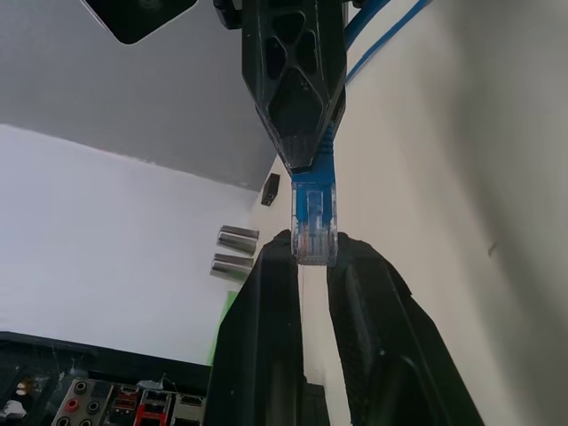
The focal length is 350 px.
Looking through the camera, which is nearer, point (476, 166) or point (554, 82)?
point (554, 82)

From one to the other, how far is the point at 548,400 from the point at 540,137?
0.320 ft

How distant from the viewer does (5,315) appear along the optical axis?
58.2cm

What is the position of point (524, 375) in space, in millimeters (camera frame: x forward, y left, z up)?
(121, -84, -56)

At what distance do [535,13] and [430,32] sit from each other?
95 millimetres

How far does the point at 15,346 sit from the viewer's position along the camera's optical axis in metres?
0.236

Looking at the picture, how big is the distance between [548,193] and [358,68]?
280mm

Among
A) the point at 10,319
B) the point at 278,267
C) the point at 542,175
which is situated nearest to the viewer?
the point at 278,267

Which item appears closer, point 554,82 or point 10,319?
point 554,82

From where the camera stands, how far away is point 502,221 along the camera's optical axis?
0.482 ft

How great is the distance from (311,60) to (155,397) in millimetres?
233

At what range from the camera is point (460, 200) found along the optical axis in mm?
175

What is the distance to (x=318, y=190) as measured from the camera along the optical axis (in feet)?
0.277

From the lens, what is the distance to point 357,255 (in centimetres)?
7.9

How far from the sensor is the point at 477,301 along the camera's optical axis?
0.148 m

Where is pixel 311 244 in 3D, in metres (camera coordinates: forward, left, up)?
(0.082, -0.006, -0.007)

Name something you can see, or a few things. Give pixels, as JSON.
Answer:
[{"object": "clear plug", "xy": [314, 226]}]

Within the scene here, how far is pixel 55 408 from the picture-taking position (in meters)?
0.213
